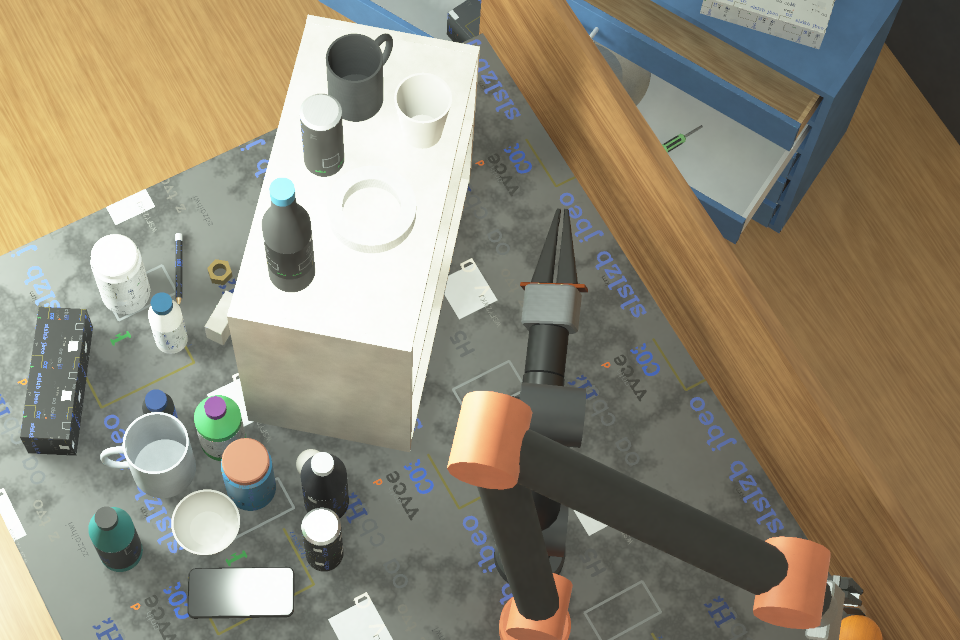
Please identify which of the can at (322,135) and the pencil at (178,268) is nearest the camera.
The can

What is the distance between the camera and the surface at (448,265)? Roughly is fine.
10 ft

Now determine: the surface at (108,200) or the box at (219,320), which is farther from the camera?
The surface at (108,200)

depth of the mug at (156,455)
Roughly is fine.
9 ft

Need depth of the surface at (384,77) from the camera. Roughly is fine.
9 ft

